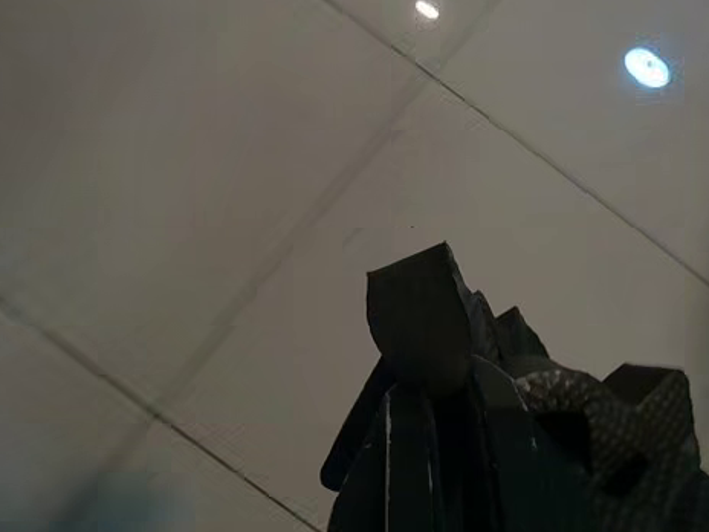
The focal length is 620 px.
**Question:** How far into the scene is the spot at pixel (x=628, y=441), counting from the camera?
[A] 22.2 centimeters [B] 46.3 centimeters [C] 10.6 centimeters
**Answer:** [C] 10.6 centimeters

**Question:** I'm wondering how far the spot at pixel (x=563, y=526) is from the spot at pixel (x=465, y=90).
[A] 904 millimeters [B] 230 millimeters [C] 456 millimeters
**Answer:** [A] 904 millimeters

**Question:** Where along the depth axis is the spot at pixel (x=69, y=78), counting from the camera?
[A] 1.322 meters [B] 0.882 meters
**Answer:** [B] 0.882 meters

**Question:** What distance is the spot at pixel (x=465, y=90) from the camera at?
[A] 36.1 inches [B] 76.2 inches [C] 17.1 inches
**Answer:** [A] 36.1 inches

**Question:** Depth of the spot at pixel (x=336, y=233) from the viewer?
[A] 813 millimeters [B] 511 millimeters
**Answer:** [A] 813 millimeters

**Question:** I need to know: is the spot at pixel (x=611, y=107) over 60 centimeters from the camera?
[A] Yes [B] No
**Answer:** [A] Yes

